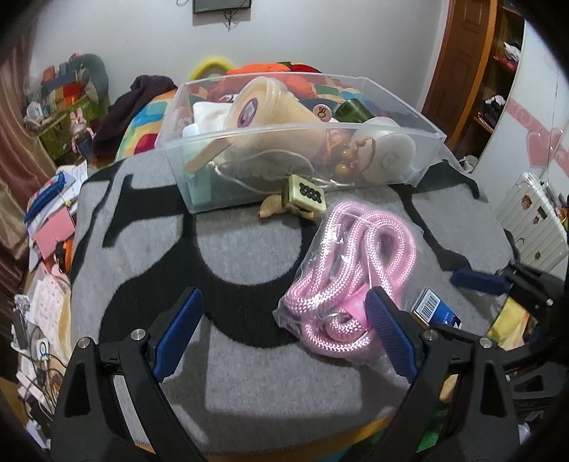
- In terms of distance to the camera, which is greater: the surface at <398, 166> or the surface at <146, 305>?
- Between the surface at <146, 305> and the surface at <398, 166>, the one that lies farther from the camera is the surface at <398, 166>.
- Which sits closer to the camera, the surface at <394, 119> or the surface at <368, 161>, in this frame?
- Of the surface at <394, 119> and the surface at <368, 161>, the lower depth value goes to the surface at <368, 161>.
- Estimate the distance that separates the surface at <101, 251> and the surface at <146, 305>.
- The actual distance between the surface at <101, 251> and the surface at <146, 305> is close to 70 millimetres.
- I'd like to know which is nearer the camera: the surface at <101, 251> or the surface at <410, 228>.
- Out of the surface at <101, 251> and the surface at <410, 228>, closest to the camera is the surface at <101, 251>.
